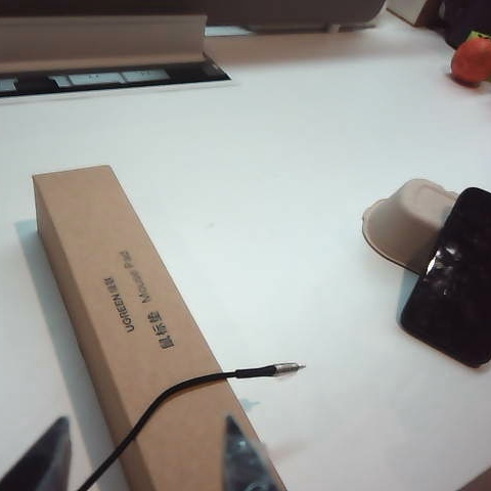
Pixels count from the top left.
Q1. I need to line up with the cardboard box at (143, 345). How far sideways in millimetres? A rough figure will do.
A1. Left by 23 millimeters

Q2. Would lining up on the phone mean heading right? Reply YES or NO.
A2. YES

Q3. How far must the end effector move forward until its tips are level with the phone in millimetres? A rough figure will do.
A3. 277 millimeters

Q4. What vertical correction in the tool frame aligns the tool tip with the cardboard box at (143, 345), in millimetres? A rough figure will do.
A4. Down by 117 millimeters

